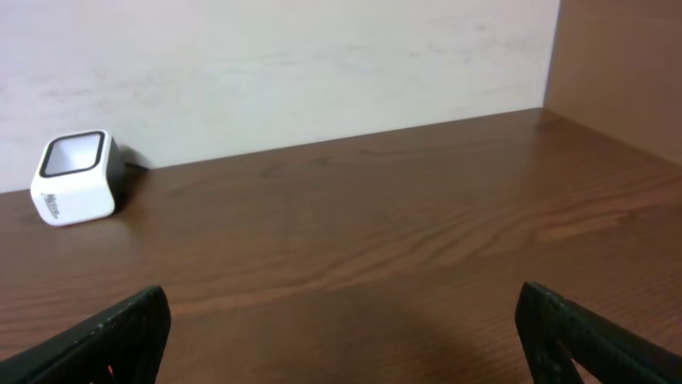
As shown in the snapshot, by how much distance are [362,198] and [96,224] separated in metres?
0.356

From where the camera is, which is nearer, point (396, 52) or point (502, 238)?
point (502, 238)

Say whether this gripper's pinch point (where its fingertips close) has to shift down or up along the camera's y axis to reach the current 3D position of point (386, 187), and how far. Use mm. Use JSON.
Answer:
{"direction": "up", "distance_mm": 39}

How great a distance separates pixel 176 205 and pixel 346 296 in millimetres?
298

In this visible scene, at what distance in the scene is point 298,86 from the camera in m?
0.572

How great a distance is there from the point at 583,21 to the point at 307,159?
20.14 inches

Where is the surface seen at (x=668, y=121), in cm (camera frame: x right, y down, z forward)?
(45.4, -9.5, 47.0)

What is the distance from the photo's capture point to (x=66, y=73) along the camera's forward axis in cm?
49.7

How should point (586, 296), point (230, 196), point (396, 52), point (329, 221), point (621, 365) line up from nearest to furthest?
point (621, 365) < point (586, 296) < point (329, 221) < point (230, 196) < point (396, 52)

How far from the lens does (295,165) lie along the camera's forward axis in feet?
1.808

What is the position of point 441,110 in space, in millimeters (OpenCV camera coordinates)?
(194, -150, 646)

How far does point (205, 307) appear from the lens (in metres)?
0.317

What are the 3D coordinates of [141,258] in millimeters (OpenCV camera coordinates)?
(-221, 77, 387)

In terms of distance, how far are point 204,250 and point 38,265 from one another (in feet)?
0.637

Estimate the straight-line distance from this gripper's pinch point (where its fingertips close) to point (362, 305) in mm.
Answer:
220

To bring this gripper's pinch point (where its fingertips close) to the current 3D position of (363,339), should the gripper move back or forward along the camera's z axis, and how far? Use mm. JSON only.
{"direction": "forward", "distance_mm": 180}

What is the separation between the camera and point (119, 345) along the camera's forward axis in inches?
2.86

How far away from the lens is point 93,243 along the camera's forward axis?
41.9 cm

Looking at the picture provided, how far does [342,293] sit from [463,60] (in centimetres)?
48.6

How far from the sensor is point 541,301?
3.24 inches

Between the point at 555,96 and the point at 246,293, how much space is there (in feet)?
2.140

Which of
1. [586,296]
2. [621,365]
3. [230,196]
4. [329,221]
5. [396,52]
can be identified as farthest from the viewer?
[396,52]

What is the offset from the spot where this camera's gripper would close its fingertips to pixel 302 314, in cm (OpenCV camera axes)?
(-3.1, 7.3, 20.7)

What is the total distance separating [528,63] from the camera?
633mm

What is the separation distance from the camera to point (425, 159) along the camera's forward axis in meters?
0.533

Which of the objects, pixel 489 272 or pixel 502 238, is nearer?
pixel 489 272

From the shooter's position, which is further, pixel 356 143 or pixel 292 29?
pixel 356 143
